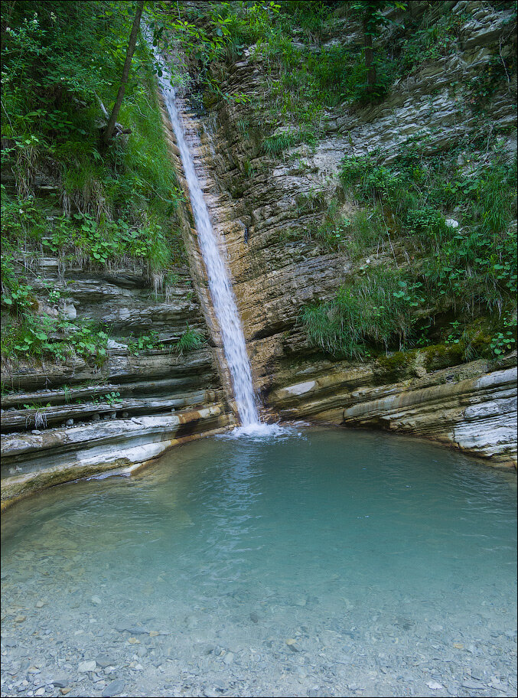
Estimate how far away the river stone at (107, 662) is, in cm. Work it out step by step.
Edges: (95, 661), (116, 661)
Actual size ≈ 11.7 cm
Apparent size = 116 - 95 = 21 px
Focal length ≈ 370 px
Distance = focal length * actual size / apparent size = 370 * 11.7 / 21 = 206.1 cm
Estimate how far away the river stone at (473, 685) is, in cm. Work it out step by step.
Edges: (461, 684), (488, 688)
Actual size ≈ 13.2 cm
Apparent size = sqrt((488 - 461)^2 + (688 - 684)^2) = 27 px
Distance = focal length * actual size / apparent size = 370 * 13.2 / 27 = 180.9 cm
